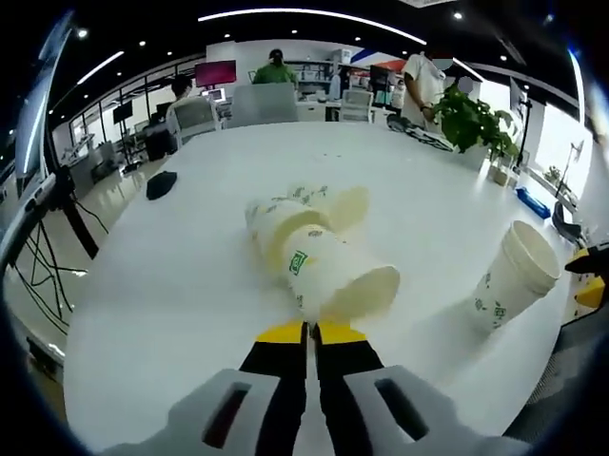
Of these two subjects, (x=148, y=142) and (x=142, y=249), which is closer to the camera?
(x=142, y=249)

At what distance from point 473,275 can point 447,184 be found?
295 mm

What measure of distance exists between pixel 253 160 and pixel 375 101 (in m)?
3.73

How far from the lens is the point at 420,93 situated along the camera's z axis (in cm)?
111.5

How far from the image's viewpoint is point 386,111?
2599mm

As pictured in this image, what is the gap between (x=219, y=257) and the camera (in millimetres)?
215

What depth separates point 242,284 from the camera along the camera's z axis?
0.19m

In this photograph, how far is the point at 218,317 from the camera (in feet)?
0.52

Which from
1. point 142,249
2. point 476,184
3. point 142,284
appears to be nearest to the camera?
point 142,284

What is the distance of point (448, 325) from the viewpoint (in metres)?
0.15

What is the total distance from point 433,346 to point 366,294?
10.1 centimetres

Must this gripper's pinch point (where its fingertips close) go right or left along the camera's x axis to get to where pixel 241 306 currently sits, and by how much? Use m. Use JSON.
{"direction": "left", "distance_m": 0.062}

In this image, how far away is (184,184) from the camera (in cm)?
36.6

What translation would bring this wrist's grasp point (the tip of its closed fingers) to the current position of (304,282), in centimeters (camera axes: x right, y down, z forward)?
(-0.1, -1.6, -0.4)

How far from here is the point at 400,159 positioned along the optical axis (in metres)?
0.51

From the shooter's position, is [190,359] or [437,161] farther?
[437,161]

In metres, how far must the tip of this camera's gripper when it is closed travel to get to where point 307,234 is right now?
0.05

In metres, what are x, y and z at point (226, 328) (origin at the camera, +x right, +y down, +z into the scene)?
(-0.074, 0.091, 0.150)

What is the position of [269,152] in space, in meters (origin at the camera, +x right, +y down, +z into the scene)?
(-0.108, -0.198, 0.506)

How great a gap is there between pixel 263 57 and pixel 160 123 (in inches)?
108.82

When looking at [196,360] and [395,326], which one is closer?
[196,360]

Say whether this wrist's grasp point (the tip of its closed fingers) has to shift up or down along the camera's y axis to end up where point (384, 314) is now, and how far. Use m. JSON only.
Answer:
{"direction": "down", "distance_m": 0.032}

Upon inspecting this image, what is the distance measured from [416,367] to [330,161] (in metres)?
0.43

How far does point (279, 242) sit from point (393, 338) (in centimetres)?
13.0

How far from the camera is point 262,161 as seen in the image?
450 millimetres

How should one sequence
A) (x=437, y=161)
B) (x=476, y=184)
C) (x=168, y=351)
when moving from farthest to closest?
1. (x=437, y=161)
2. (x=476, y=184)
3. (x=168, y=351)

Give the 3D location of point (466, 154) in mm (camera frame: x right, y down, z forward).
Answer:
(620, -284, 573)
